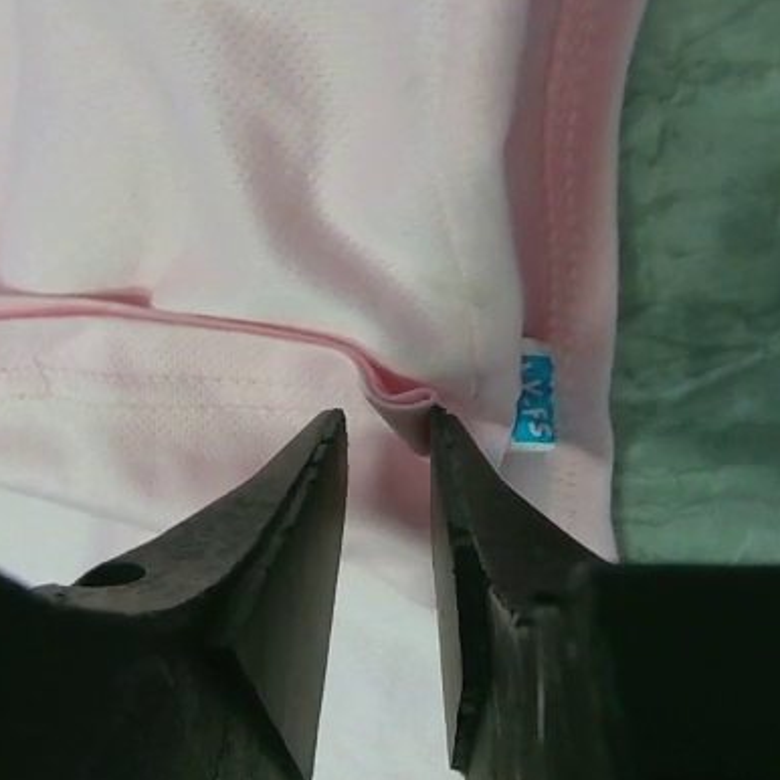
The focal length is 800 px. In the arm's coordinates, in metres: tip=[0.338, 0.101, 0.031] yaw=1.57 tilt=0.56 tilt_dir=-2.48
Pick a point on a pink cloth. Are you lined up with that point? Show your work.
Pink cloth: at (180, 152)
Spot straight below the gripper: (385, 430)
Offset right in the picture ≈ -0.032 m
Offset up in the picture ≈ 0.051 m
Picture right, in the arm's axes = (cos(yaw), sin(yaw)) = (cos(1.57), sin(1.57)) = (0.001, 1.000)
Picture up, in the arm's axes = (-sin(yaw), cos(yaw)) = (-1.000, 0.001)
Move = offset right × picture right + offset up × picture up = -0.032 × (0.001, 1.000) + 0.051 × (-1.000, 0.001) = (-0.051, -0.032) m
New position = tip + move = (0.338, 0.101) + (-0.051, -0.032) = (0.287, 0.069) m
Distance to move = √((-0.051)² + (-0.032)²) = 0.060 m
Lined up (within 0.02 m)? 0.060 ≥ 0.02, so no
